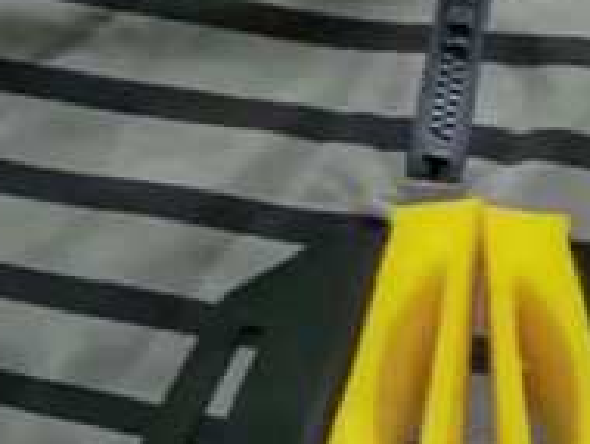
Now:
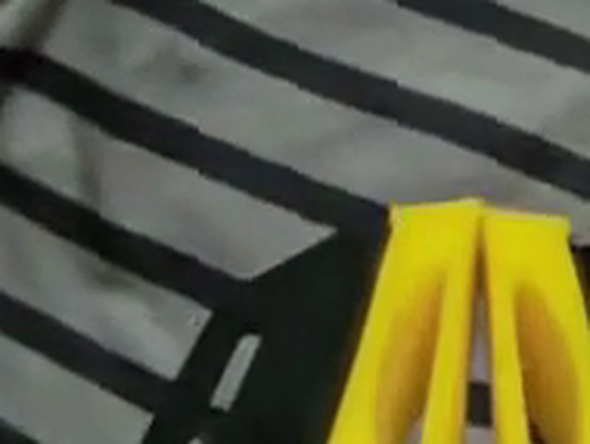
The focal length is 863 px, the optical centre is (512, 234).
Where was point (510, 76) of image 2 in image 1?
[201, 148]
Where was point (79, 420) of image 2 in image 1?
out of view
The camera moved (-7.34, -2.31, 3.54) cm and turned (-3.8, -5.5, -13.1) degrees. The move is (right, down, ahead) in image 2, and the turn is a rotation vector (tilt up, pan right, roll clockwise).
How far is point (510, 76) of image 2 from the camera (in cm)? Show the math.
Match in image 1: (201, 148)
Lens distortion: too large to triangulate
Depth ~ 28.4 cm
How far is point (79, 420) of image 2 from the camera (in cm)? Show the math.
Match in image 1: out of view, so can't triangulate
Depth ~ 26.1 cm
